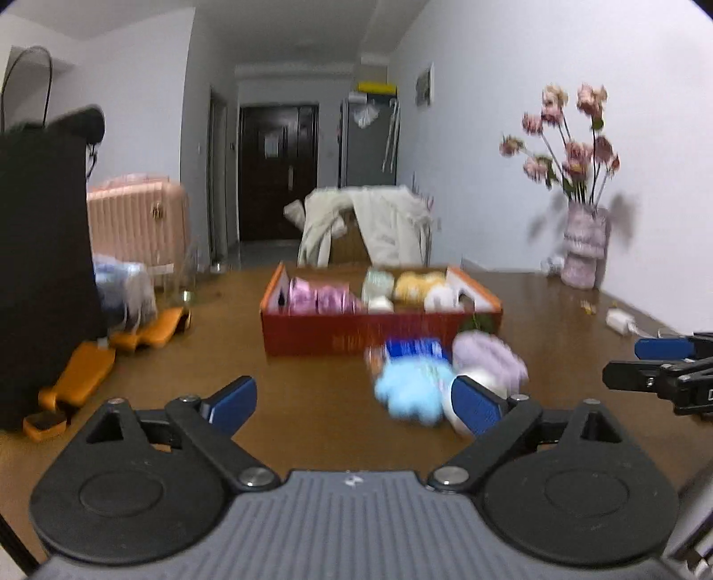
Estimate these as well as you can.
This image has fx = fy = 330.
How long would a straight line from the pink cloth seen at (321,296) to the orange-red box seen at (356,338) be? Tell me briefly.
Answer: Looks like 117 millimeters.
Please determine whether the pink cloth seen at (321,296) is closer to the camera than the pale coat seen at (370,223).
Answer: yep
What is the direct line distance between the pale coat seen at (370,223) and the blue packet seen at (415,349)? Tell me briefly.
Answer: Roughly 993 millimeters.
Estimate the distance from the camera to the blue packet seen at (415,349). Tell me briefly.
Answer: Approximately 414 millimeters.
